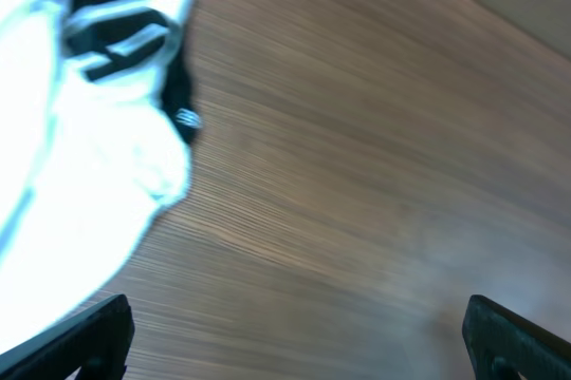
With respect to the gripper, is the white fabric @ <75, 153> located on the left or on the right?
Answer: Left
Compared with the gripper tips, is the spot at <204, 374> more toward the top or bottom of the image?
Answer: Bottom
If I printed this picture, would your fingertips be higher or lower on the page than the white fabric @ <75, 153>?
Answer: Lower
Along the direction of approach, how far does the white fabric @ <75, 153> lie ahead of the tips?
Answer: About 0.164 meters
